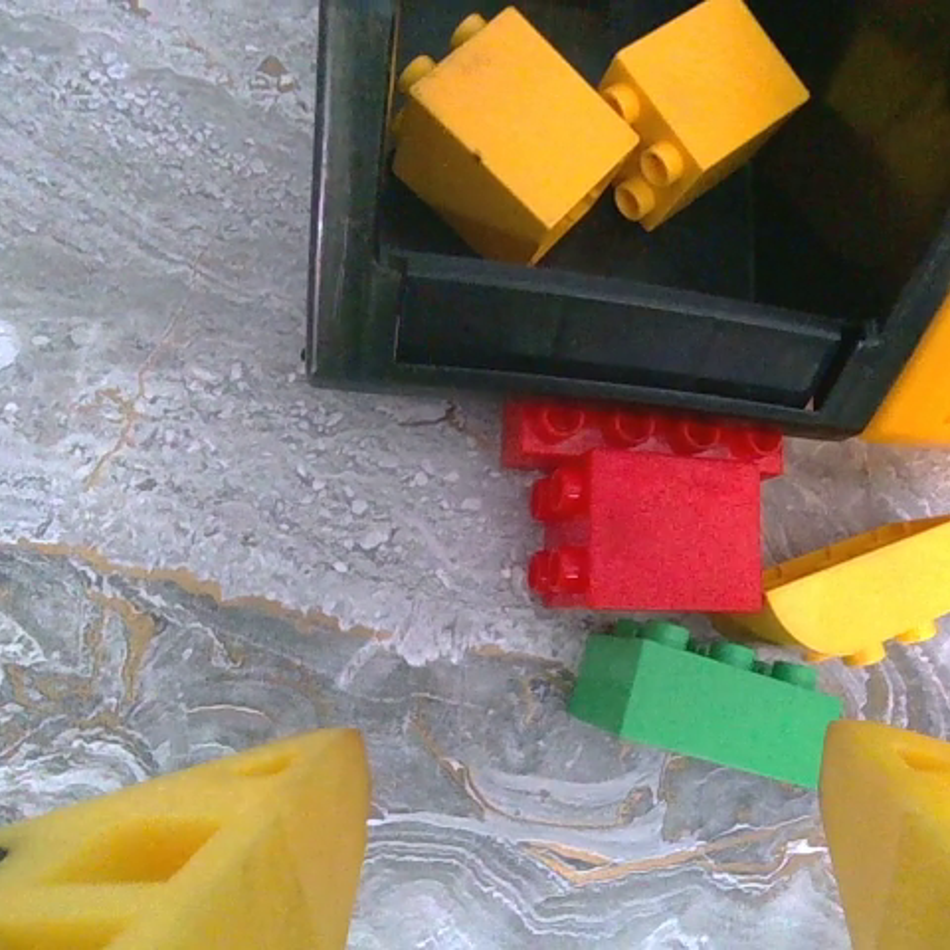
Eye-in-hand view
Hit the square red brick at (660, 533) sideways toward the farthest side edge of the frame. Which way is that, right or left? left
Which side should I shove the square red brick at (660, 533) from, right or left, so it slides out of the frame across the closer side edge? left
